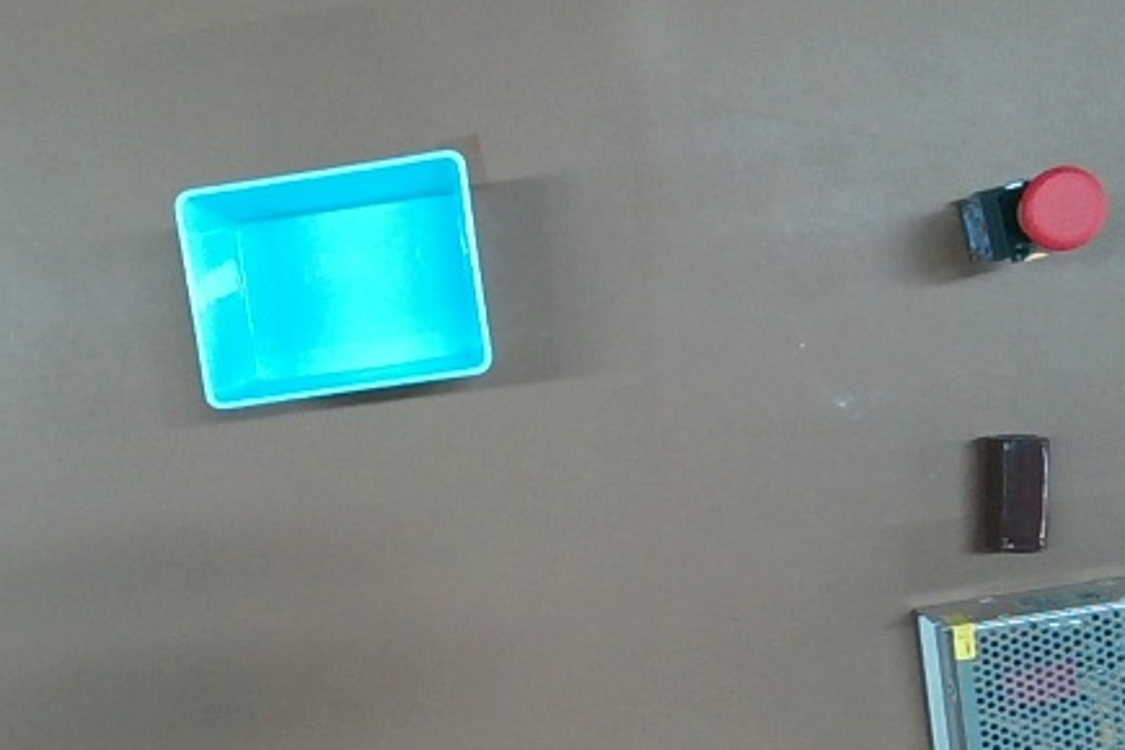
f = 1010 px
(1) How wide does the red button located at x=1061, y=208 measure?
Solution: 1.5 in
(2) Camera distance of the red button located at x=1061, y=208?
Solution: 18.1 in
